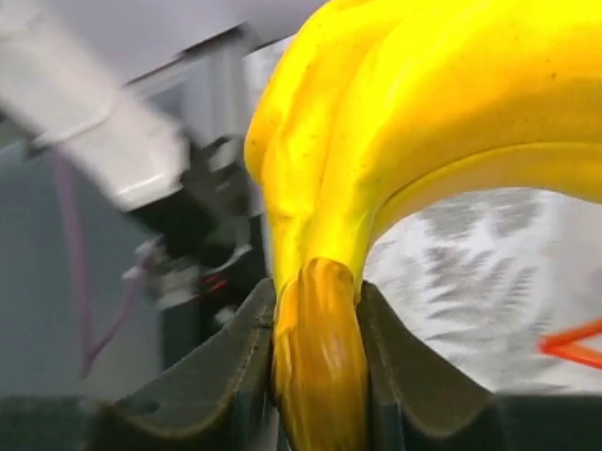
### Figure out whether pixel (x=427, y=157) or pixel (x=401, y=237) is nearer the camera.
pixel (x=427, y=157)

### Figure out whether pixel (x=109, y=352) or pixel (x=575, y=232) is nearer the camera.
pixel (x=575, y=232)

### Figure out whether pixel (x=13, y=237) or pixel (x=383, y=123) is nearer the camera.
pixel (x=383, y=123)

